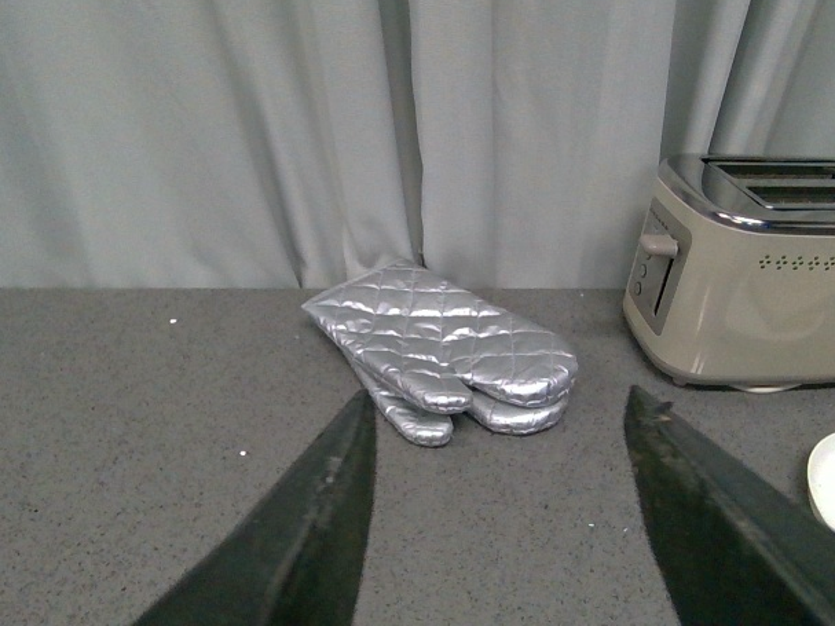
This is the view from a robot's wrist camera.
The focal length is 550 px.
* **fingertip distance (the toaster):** 45 centimeters.
